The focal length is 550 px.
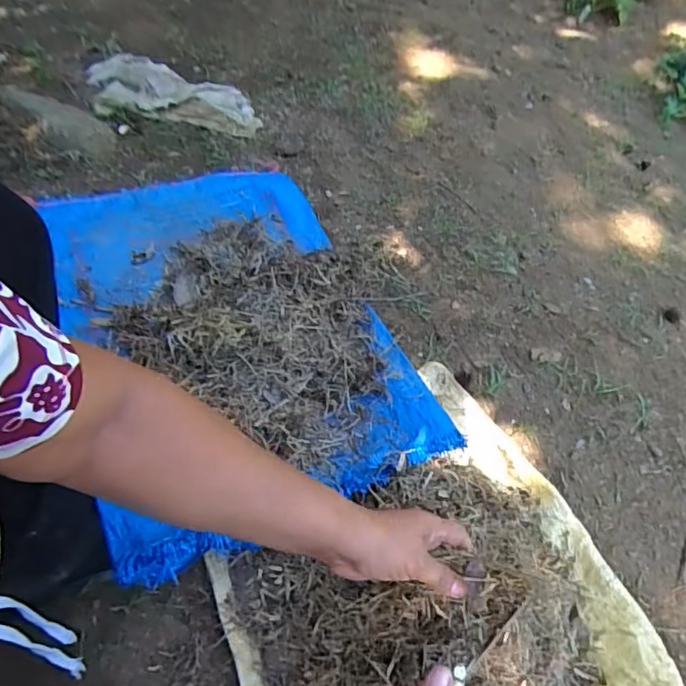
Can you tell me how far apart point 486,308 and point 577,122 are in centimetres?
84.1

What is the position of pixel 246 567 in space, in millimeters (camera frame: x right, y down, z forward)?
(-113, 263, 644)

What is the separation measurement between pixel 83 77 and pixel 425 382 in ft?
3.719

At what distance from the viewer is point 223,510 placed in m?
0.375

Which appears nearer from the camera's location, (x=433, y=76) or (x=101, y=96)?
(x=101, y=96)

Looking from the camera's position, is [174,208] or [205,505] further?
[174,208]

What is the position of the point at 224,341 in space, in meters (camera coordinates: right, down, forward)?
(-0.168, -0.002, 0.782)

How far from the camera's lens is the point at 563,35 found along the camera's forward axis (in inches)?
79.66

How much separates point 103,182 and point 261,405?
25.24 inches

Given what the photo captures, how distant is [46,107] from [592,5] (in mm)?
1939

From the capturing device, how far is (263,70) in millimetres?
1490

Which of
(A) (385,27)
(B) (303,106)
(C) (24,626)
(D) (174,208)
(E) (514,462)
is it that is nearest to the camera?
(C) (24,626)

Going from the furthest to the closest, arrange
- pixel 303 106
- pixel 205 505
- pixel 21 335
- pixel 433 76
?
pixel 433 76
pixel 303 106
pixel 205 505
pixel 21 335

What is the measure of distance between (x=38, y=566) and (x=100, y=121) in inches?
39.77

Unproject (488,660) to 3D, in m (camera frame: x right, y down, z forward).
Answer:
(0.134, 0.293, 0.509)

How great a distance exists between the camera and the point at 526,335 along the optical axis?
94.2 cm

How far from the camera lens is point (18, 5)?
161.5cm

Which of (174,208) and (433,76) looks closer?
(174,208)

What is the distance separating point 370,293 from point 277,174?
38.2cm

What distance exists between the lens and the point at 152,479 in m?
0.351

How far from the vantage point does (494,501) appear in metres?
0.691

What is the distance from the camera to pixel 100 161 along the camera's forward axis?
1.110m

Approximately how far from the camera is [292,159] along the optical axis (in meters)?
1.221
